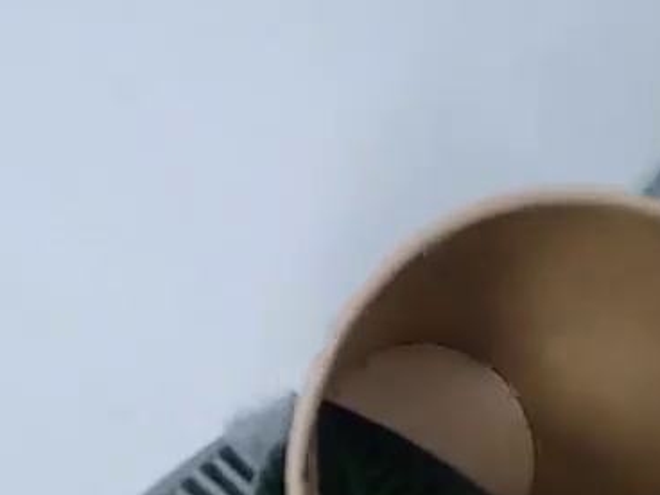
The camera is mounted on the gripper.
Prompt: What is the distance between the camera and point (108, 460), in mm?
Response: 426 mm from the camera.

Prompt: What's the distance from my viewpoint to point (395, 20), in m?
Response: Approximately 0.413 m.

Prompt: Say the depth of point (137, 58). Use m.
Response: 0.365 m, roughly.

